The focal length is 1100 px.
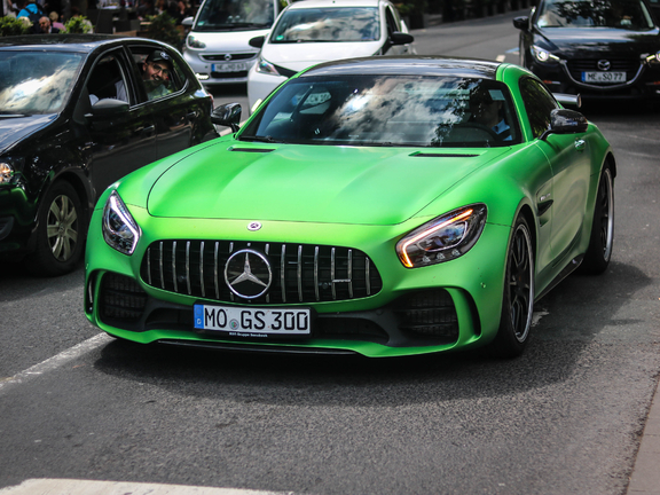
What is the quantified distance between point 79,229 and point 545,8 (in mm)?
10620

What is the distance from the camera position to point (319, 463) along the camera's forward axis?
4012 mm

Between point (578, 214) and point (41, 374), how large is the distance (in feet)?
10.6

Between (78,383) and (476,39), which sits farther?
(476,39)

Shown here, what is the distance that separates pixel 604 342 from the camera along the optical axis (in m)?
5.60

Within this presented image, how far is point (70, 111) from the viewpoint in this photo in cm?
768

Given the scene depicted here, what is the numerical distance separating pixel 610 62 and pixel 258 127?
974cm

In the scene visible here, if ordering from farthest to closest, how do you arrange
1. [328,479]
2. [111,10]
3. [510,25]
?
1. [510,25]
2. [111,10]
3. [328,479]

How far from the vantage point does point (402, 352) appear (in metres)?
4.79

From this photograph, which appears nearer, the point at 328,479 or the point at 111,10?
the point at 328,479

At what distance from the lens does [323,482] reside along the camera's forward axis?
3834 millimetres

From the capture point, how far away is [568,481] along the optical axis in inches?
152

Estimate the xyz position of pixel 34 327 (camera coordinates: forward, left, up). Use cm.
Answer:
(603, 162, -44)

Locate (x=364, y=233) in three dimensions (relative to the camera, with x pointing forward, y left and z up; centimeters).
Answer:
(471, -15, 6)

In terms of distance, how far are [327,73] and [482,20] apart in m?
44.8

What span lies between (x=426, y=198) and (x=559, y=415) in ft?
3.67

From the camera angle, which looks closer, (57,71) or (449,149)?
(449,149)

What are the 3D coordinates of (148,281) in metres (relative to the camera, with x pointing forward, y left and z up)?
(4.95, 0.82, -0.15)

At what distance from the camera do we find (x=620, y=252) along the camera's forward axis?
306 inches

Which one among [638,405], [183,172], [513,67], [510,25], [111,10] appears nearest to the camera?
[638,405]

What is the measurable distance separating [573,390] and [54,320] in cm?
295

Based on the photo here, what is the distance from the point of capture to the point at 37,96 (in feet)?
25.8

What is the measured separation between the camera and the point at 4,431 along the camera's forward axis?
14.4 feet
